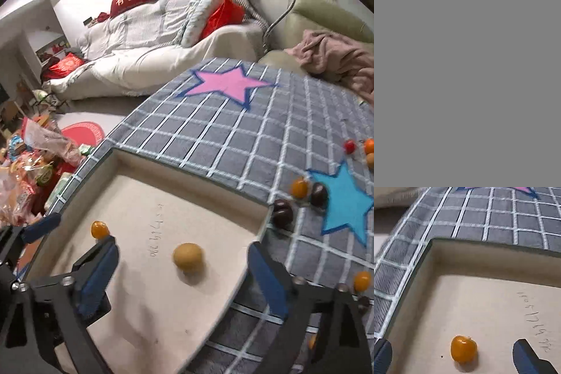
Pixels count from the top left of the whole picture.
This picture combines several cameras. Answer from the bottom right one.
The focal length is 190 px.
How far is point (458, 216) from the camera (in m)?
0.263
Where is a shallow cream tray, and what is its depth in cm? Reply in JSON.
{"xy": [512, 268], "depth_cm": 18.3}
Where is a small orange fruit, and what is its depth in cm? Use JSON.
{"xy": [464, 349], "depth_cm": 13.3}
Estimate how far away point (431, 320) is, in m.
0.168
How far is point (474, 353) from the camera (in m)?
0.137
